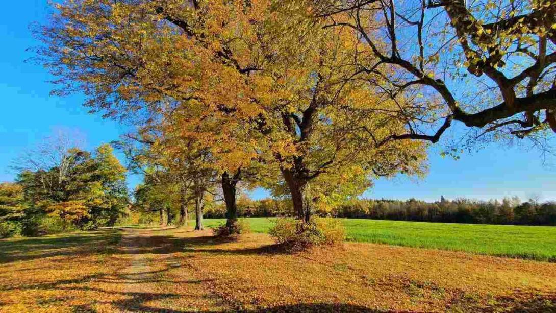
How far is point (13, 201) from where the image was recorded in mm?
25375

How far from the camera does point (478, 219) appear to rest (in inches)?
1738

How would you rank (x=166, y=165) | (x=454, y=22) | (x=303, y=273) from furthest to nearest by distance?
(x=166, y=165) → (x=303, y=273) → (x=454, y=22)

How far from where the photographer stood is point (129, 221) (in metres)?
55.4

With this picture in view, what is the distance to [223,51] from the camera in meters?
8.78

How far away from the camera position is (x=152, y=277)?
23.4ft

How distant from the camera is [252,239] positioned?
48.9ft

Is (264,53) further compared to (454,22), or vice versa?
(264,53)

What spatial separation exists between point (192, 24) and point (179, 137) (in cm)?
396

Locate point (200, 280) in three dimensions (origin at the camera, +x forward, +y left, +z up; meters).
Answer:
(6.67, 2.01, -3.22)

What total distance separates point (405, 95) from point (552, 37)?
17.1 ft

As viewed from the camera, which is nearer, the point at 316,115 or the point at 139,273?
the point at 139,273

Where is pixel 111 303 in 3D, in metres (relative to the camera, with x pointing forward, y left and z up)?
(5.08, 3.28, -2.90)

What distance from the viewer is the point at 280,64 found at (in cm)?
734

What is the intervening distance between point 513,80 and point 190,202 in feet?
83.5

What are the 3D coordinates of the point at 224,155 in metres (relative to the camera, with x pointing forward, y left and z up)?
(9.52, 1.98, 0.04)

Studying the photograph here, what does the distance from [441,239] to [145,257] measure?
1792cm

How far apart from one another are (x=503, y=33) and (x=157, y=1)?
913cm

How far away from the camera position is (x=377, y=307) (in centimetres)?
482

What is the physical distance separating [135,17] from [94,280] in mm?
7649

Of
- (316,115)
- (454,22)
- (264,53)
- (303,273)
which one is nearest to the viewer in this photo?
(454,22)

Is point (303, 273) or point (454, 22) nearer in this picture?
point (454, 22)

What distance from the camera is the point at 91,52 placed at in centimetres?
746
